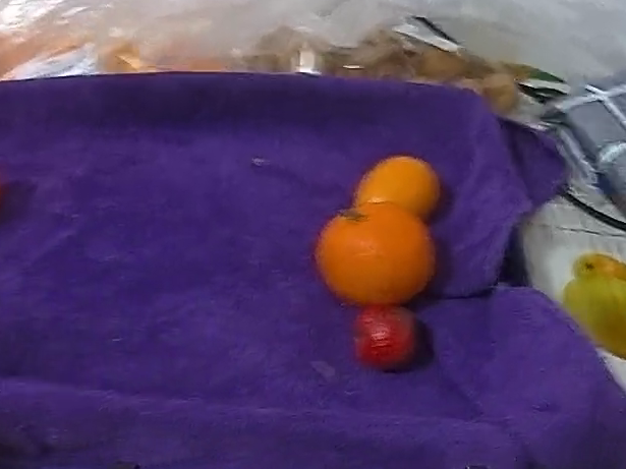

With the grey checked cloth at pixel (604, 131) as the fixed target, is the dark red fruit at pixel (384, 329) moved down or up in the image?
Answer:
up
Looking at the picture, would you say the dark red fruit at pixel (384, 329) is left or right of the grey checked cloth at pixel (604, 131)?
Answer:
left
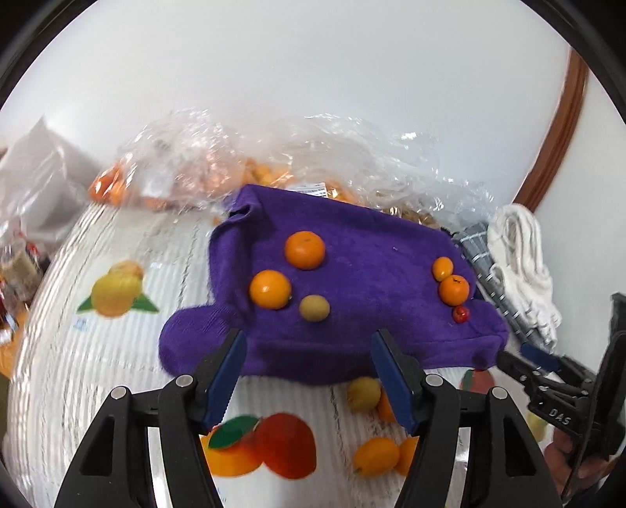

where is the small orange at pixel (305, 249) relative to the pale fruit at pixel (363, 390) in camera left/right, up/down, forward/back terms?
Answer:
4.4 cm to the left, 10.9 cm up and 7.5 cm forward
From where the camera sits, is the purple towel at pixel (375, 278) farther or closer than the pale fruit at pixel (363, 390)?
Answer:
farther
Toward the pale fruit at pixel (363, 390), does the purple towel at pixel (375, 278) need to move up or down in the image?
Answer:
down
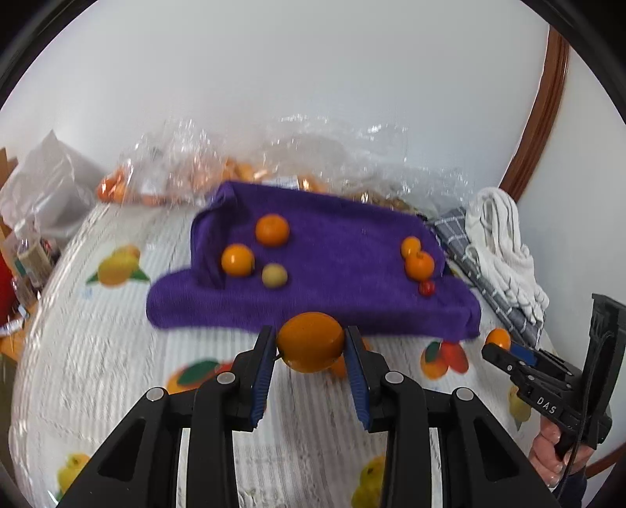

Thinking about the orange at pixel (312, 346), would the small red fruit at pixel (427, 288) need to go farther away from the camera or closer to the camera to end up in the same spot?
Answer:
closer
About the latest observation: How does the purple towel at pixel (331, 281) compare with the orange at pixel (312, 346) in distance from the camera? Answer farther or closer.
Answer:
farther
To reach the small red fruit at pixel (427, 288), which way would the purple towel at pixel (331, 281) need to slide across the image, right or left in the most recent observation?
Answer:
right
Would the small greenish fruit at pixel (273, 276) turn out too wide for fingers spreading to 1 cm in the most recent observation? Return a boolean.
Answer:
true
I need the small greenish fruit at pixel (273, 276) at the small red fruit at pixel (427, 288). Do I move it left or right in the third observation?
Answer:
right
